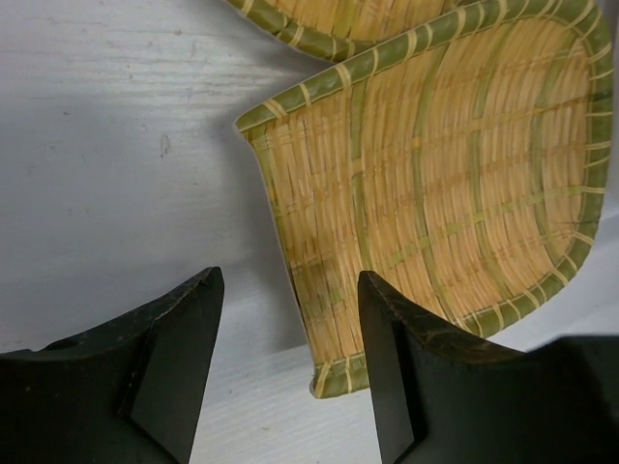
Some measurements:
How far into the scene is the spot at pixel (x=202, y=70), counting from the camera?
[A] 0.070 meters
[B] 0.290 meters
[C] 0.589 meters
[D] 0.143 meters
[D] 0.143 meters
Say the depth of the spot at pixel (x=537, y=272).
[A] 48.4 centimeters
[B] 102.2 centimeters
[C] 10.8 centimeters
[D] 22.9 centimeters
[D] 22.9 centimeters
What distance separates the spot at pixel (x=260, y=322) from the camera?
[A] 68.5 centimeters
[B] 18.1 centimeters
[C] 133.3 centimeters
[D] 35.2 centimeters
[B] 18.1 centimeters
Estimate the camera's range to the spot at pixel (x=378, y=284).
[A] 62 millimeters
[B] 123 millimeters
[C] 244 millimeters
[B] 123 millimeters
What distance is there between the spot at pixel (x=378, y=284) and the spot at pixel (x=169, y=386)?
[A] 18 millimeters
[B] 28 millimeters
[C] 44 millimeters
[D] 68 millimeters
[D] 68 millimeters
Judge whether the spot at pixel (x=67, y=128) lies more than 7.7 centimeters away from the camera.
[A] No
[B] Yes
[B] Yes
